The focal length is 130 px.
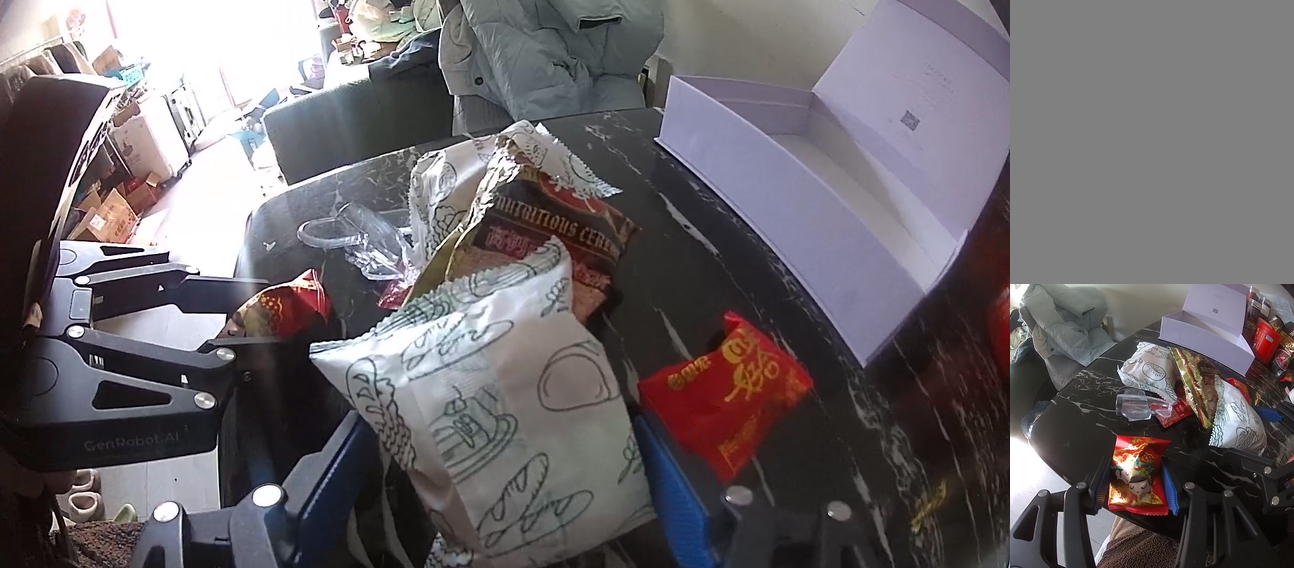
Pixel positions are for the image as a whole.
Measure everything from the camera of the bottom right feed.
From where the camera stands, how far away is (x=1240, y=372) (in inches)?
9.54

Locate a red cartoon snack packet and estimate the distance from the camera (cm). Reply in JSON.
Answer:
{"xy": [1138, 476], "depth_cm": 9.5}

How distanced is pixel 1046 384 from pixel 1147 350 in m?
0.889

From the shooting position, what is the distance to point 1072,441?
0.130m

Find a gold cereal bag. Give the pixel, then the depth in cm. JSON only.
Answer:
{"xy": [1197, 384], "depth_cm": 13.0}

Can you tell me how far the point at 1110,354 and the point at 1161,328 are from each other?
13.6 centimetres

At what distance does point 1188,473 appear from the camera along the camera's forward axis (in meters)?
0.129

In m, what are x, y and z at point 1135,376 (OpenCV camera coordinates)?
(-0.018, -0.059, 0.151)

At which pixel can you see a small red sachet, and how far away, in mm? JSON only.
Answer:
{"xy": [1173, 415], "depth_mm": 154}

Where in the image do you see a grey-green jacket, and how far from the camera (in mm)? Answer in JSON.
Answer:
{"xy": [1068, 327], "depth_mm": 403}

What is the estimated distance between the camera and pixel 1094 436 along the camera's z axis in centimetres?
13.7

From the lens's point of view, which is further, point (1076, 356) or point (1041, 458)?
point (1076, 356)

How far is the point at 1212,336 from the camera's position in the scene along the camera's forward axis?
0.214 m

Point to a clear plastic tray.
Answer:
(1138,408)

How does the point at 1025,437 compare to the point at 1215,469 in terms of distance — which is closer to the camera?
the point at 1215,469

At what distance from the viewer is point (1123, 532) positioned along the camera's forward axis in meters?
0.257

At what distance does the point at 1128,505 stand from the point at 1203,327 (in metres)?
0.528

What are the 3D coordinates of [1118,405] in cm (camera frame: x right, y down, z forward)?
(-3.3, -2.0, 12.6)

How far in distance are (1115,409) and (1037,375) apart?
842 millimetres

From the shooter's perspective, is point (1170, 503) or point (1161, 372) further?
point (1161, 372)

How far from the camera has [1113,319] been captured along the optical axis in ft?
2.136

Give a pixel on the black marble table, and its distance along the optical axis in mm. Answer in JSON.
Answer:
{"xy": [1079, 428], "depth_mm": 139}

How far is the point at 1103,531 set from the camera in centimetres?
62.0
